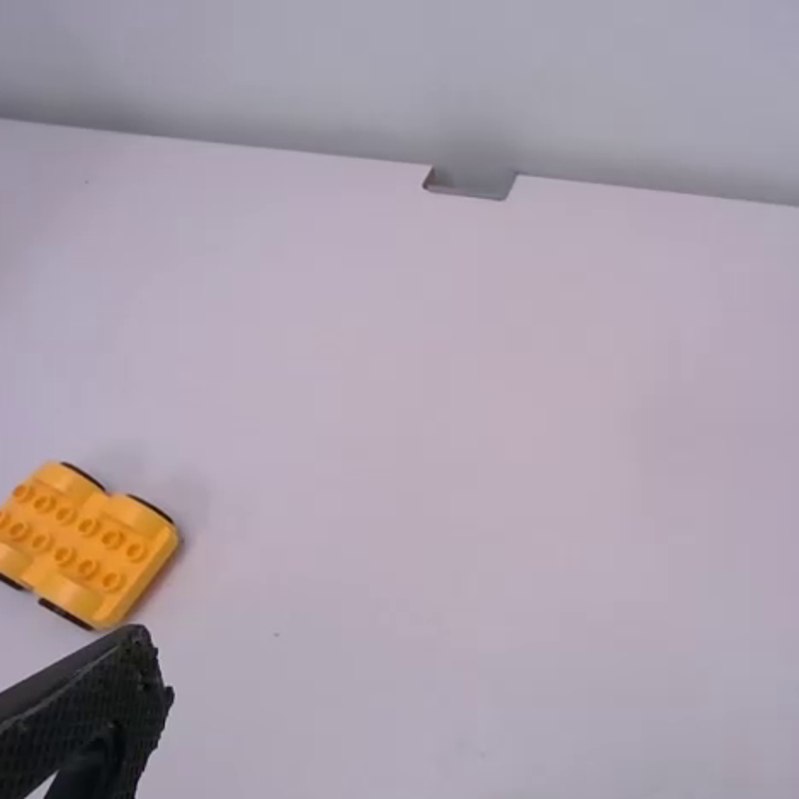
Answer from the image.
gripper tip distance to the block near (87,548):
28.7cm.
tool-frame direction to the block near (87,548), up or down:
Down.
